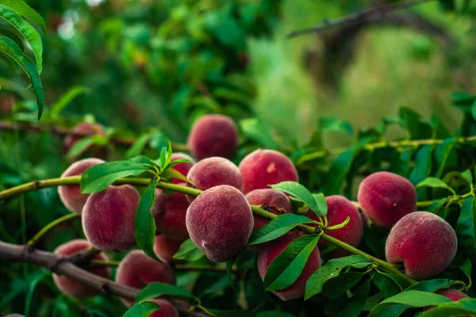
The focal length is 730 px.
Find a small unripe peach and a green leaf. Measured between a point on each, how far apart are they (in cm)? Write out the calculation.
Small unripe peach: pixel (220, 222), depth: about 58.5 cm
Green leaf: pixel (146, 221), depth: about 62.3 cm
Gap across the image: about 6.4 cm
Depth gap = 62.3 - 58.5 = 3.8 cm
Total distance = sqrt(gap across the image^2 + depth gap^2) = sqrt(6.4^2 + 3.8^2) = 7.4 cm
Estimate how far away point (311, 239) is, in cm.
58.9
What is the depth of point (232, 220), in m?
0.583
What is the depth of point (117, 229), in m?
0.640
